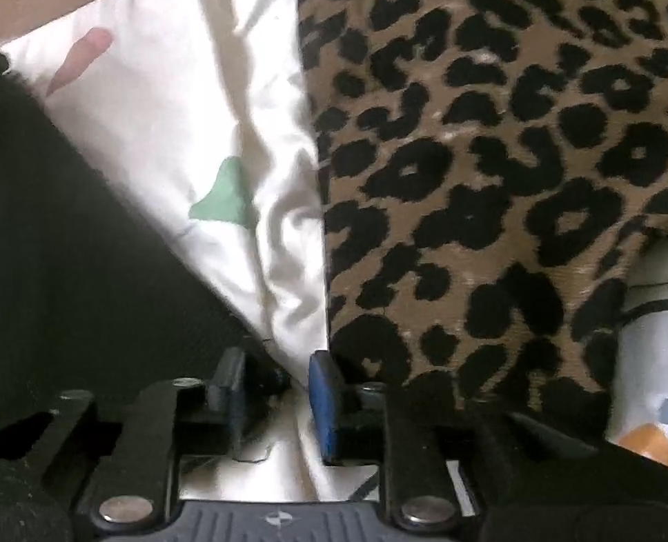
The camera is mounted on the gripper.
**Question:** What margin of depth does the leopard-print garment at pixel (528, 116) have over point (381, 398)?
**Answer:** 59 millimeters

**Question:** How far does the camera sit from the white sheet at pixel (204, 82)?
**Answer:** 265 millimeters

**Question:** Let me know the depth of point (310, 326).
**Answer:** 186 millimeters

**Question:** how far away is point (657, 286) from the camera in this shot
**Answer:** 155 millimeters

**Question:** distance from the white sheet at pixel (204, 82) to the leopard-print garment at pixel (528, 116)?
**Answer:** 183 millimeters

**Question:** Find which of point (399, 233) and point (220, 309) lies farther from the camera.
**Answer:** point (220, 309)

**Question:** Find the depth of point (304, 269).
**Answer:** 201 millimeters

